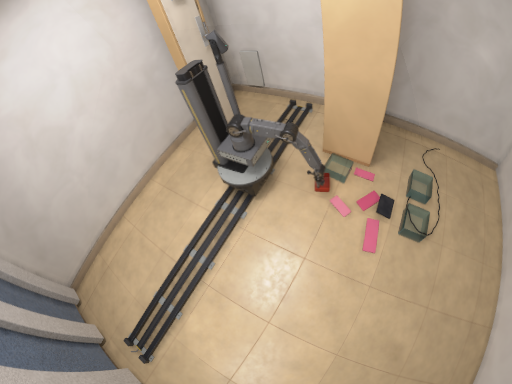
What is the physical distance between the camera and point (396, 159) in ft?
5.431

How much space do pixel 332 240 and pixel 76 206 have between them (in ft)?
7.125

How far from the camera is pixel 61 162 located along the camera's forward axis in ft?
4.014

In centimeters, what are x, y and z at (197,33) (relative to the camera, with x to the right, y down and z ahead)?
(-50.5, -136.9, 144.8)

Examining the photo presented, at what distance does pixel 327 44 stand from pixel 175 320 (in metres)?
2.116

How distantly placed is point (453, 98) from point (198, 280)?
2690 millimetres

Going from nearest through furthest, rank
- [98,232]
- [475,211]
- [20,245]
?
1. [20,245]
2. [475,211]
3. [98,232]

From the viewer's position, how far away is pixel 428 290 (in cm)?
104.1

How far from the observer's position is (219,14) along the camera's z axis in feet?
5.964

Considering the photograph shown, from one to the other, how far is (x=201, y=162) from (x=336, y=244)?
1.468 meters

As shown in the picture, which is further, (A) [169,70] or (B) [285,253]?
(A) [169,70]

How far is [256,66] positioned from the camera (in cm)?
224.7

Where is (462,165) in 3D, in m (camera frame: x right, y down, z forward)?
(2.101, -0.270, 1.444)

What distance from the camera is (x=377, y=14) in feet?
2.313

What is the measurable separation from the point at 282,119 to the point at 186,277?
5.756 feet

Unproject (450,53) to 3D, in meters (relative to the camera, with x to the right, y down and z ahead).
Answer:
(1.591, -1.133, 0.957)

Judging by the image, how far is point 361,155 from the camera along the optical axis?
1620 millimetres

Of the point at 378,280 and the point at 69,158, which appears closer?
the point at 378,280

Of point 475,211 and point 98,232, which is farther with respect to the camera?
point 98,232

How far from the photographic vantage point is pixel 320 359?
1004mm

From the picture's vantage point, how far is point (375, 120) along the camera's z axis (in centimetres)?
127.9

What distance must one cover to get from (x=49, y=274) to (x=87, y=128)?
1447 millimetres

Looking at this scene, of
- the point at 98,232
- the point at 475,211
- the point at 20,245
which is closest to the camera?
the point at 20,245
